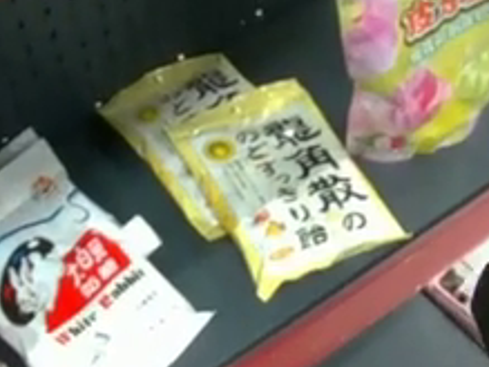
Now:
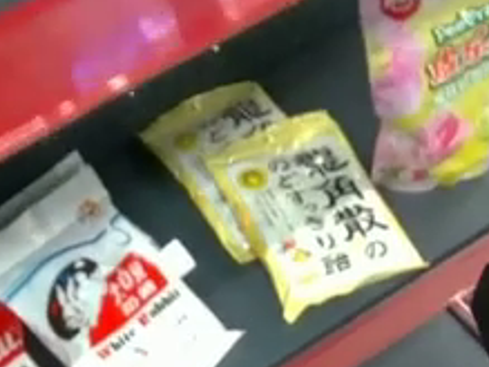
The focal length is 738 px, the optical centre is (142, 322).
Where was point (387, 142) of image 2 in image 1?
[361, 106]
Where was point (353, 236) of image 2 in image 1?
[329, 207]
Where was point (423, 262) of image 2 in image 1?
[404, 234]
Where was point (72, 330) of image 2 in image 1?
[27, 314]
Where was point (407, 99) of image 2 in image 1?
[381, 56]
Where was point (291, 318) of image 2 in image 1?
[265, 296]
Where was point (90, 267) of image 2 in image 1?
[45, 247]
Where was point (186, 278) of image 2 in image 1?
[150, 257]
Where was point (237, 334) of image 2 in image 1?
[208, 315]
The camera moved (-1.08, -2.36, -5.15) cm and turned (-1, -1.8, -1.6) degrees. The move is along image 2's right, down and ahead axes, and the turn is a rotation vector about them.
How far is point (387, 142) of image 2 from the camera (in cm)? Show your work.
In image 1: (361, 106)
Lens distortion: small
Corrected for the turn = (361, 106) rotated by (1, 1.8, 1.6) degrees = (394, 96)
Parallax in y = 96 - 142 = -46 px
Pixels from centre = 96 - 322 = -226 px
Depth = (focal length × move down - pixels from centre × move ahead) / parallax = (738 × (-2.36) - (-226) × (-5.15)) / (-46) = (-1741.68 - 1163.9) / (-46) = -2905.58 / (-46) = 63.2 cm
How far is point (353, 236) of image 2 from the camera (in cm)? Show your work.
In image 1: (329, 207)
Lens distortion: small
Corrected for the turn = (329, 207) rotated by (1, 1.8, 1.6) degrees = (358, 198)
Parallax in y = 198 - 236 = -38 px
Pixels from centre = 198 - 322 = -124 px
Depth = (focal length × move down - pixels from centre × move ahead) / parallax = (738 × (-2.36) - (-124) × (-5.15)) / (-38) = (-1741.68 - 638.6) / (-38) = -2380.28 / (-38) = 62.6 cm
